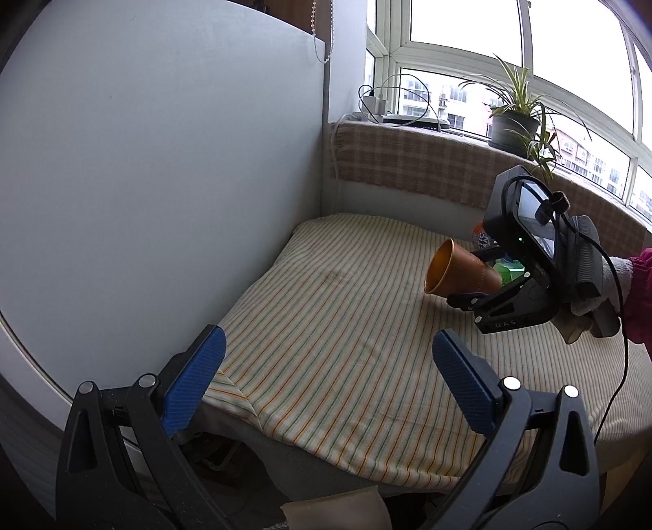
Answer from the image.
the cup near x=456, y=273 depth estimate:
10.3in
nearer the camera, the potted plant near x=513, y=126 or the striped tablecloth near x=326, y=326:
the striped tablecloth
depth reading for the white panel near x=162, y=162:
8.1in
